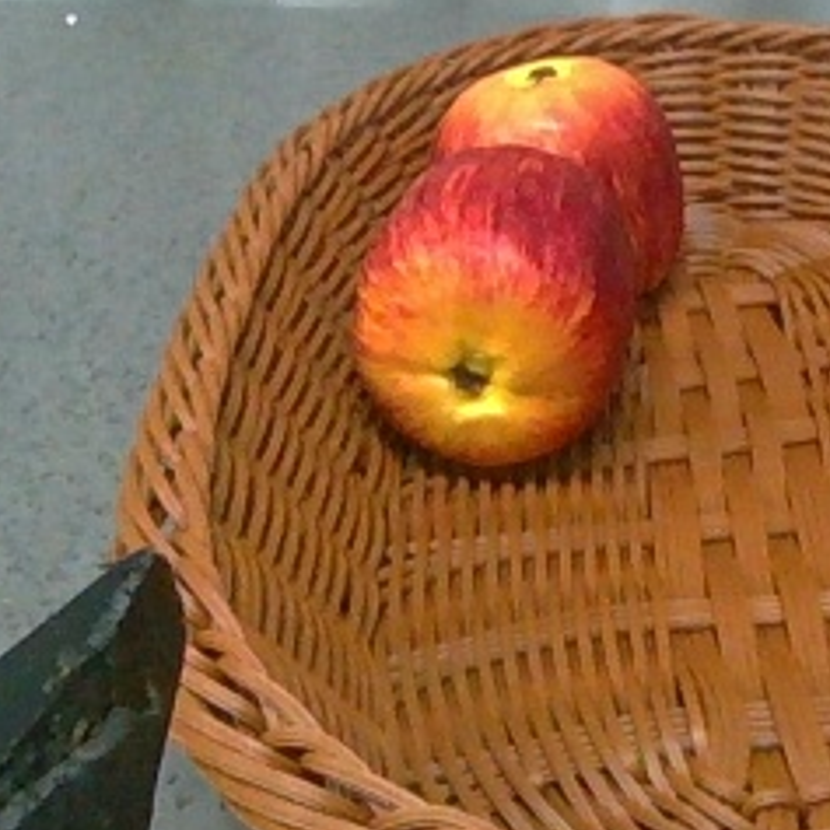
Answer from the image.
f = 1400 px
Q1. Reading the picture upward from its lower edge, which comes last, the red-yellow streaked apple located at (x=586, y=110) or the red-and-yellow apple located at (x=499, y=267)?
A1. the red-yellow streaked apple

Q2. If the picture loses rows of pixels from its top, does the red-yellow streaked apple located at (x=586, y=110) outlast the red-and-yellow apple located at (x=499, y=267)?
A2. no

